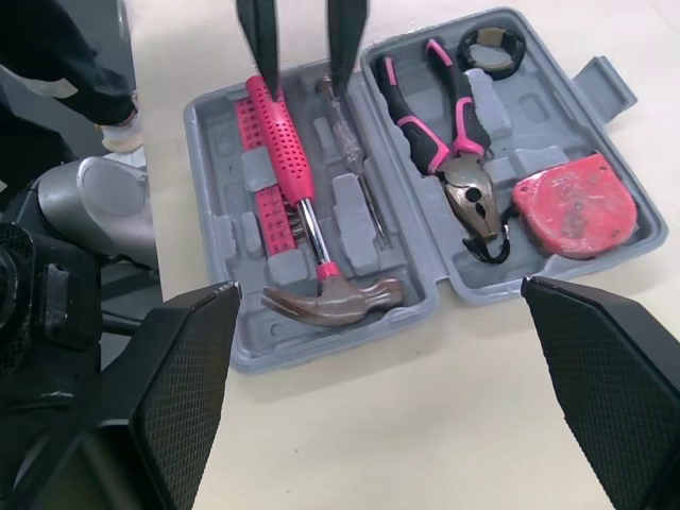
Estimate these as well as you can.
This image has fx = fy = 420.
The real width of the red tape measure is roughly 0.057 meters.
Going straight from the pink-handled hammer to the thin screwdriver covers 0.036 meters.
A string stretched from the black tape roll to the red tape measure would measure 0.138 meters.
